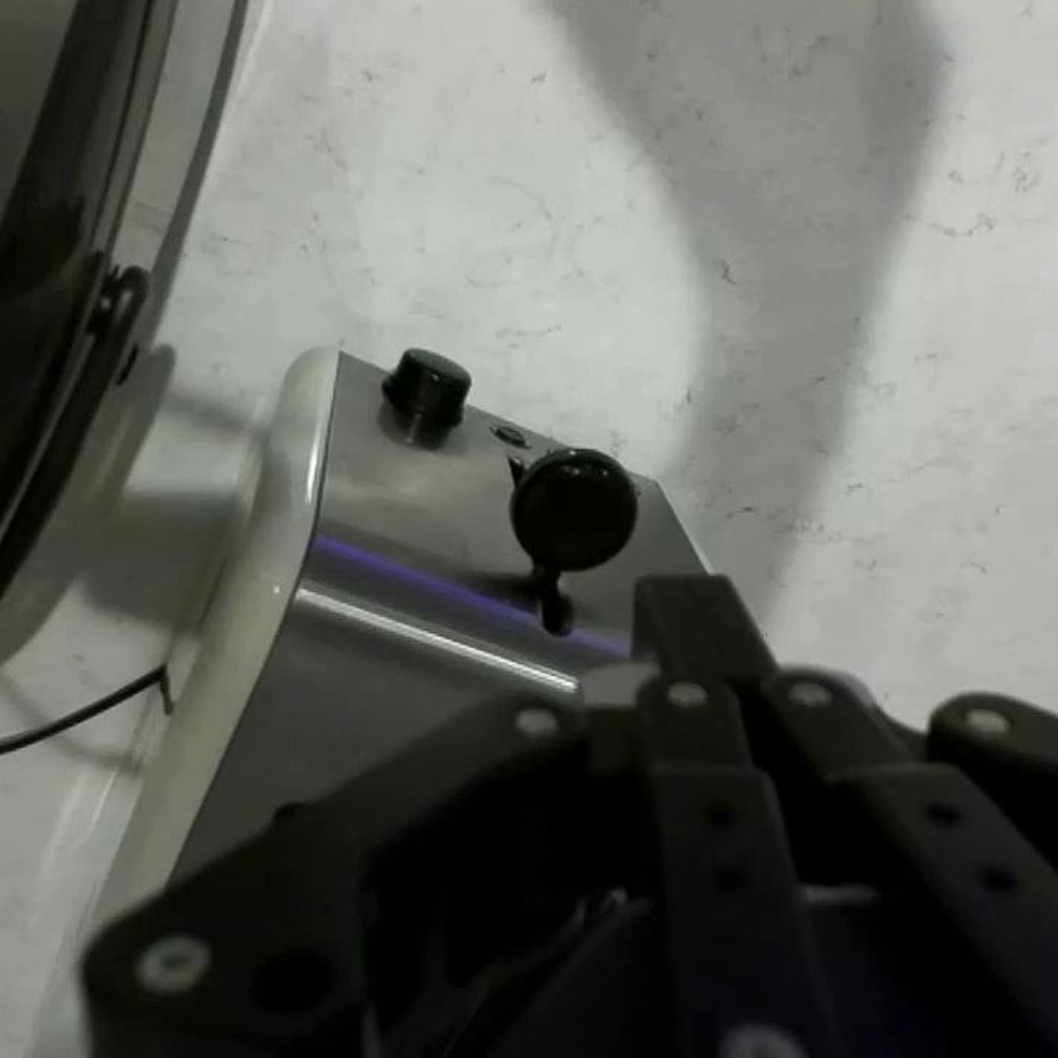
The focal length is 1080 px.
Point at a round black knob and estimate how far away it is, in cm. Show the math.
Location: (572, 501)
Endpoints: (510, 512), (637, 512)
Size in pixels = 637 - 510 = 127 px
Real size ≈ 3.1 cm
Distance from the camera = focal length × real size / size in pixels = 1080 × 3.1 / 127 = 26.4 cm
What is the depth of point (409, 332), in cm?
40.2
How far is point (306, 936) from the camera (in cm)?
8.9
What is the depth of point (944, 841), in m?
0.094
